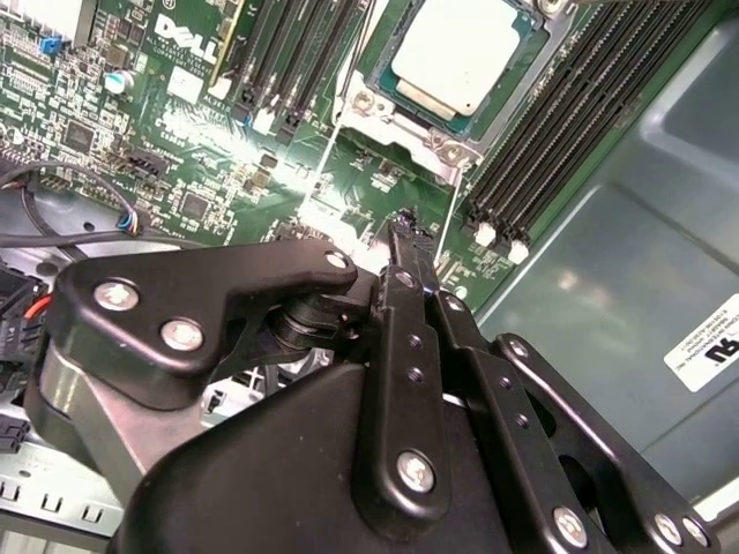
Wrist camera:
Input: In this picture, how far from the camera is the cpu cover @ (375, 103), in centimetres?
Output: 20.0
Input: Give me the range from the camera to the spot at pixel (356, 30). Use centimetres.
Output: 18.8
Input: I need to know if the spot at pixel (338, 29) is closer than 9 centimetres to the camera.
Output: no
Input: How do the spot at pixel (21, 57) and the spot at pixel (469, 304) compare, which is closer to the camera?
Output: spot at pixel (21, 57)
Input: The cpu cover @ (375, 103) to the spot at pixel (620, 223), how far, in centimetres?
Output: 11.8
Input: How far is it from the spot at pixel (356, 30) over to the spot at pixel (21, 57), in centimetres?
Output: 14.2
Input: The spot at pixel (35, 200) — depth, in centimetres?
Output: 23.9
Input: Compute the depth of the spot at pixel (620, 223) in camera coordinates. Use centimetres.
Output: 19.4
